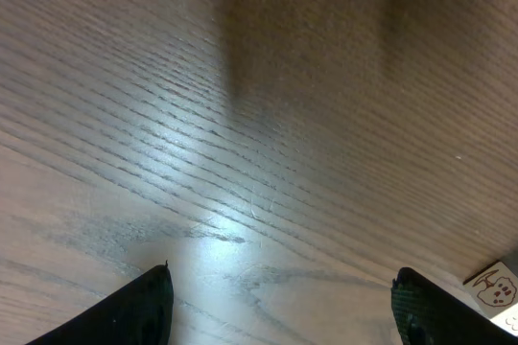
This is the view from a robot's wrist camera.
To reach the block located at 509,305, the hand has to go right.
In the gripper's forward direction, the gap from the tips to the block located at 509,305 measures 6.5 cm.
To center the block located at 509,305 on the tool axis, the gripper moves 14.1 cm to the right and 8.5 cm down.
